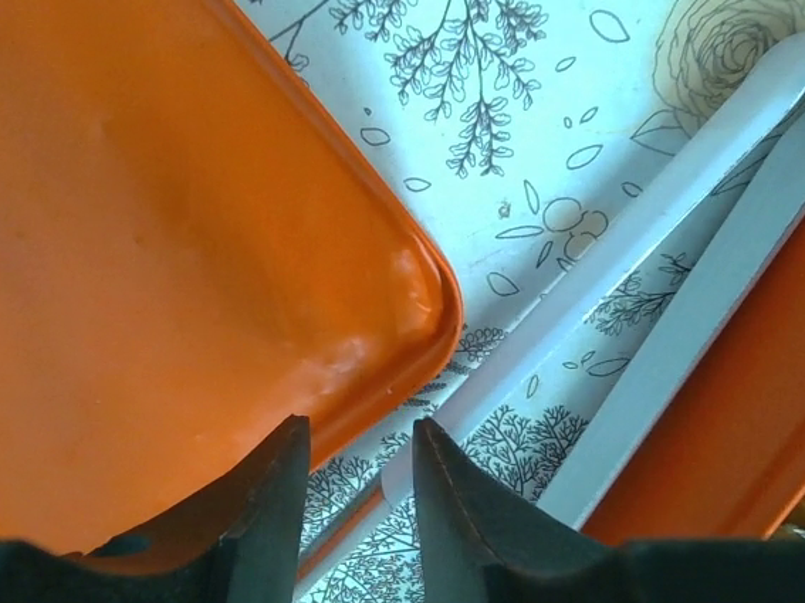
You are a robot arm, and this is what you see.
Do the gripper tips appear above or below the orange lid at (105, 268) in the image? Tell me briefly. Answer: The gripper tips appear below the orange lid at (105, 268) in the image.
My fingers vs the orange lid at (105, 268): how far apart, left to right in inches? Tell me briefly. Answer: My estimate is 2.6 inches to the left.
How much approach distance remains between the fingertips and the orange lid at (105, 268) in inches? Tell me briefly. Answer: Something like 1.4 inches.
